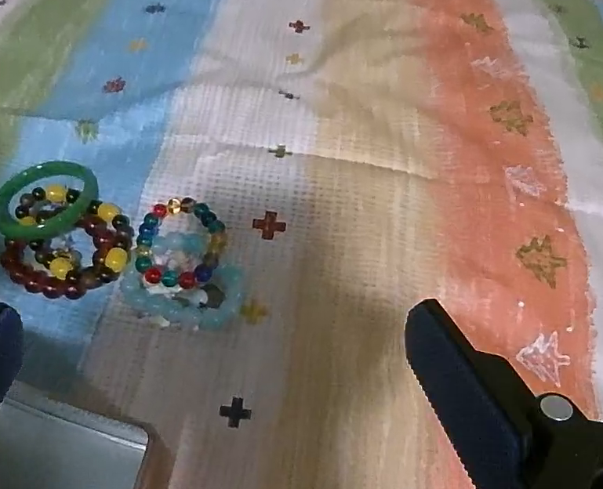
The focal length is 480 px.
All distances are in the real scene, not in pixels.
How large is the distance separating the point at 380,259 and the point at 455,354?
19.9cm

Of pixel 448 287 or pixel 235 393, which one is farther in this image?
pixel 448 287

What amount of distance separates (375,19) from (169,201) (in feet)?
0.927

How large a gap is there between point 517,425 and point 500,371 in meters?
0.017

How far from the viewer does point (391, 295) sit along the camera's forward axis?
28.4 centimetres

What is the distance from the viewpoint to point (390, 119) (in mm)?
356

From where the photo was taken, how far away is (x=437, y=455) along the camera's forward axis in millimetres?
237

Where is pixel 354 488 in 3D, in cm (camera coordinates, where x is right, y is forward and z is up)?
(3.1, 22.4, -12.5)

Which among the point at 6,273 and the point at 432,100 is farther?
the point at 432,100

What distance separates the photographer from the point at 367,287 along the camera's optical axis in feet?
0.933

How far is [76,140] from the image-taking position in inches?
12.53

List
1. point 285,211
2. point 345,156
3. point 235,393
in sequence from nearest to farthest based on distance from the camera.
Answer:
point 235,393 < point 285,211 < point 345,156

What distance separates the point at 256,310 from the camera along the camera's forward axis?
27.0 centimetres

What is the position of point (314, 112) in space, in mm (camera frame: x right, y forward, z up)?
(10, 347, 96)

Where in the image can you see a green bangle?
[6, 216]

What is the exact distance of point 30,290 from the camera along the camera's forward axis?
258 mm

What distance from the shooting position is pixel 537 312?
28.9 cm

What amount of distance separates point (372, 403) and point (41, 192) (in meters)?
0.244
